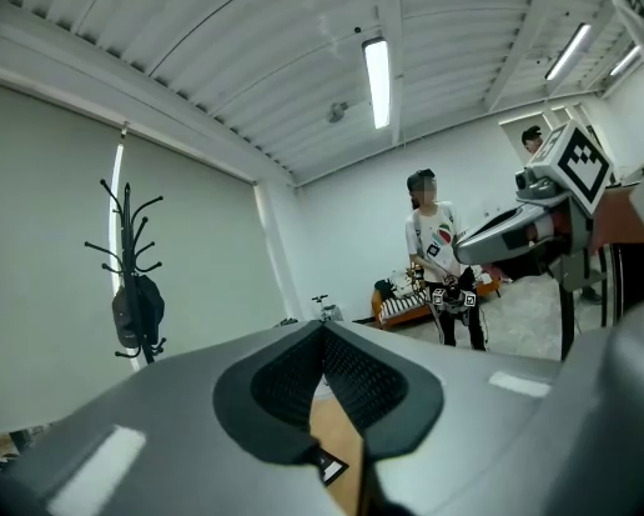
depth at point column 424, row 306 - 2.2 m.
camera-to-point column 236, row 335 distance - 1.6 m.
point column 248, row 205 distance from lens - 2.2 m.
